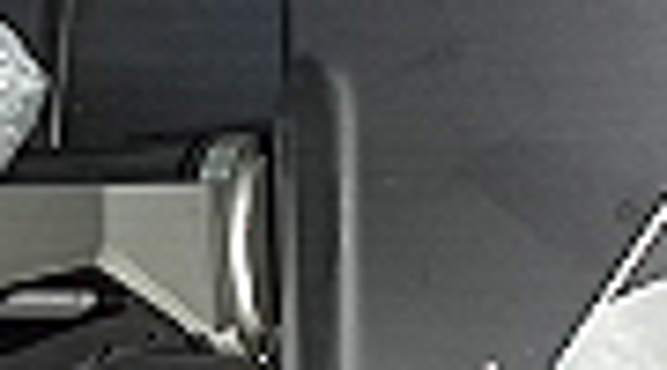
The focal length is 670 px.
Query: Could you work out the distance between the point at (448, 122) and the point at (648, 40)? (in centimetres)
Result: 13.0 centimeters
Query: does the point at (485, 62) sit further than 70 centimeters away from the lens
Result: no
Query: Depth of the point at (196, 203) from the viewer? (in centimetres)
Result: The depth is 34.4 centimeters.
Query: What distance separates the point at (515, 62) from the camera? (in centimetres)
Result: I'd say 46.7 centimeters.
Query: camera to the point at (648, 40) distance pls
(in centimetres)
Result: Its depth is about 45.3 centimeters.
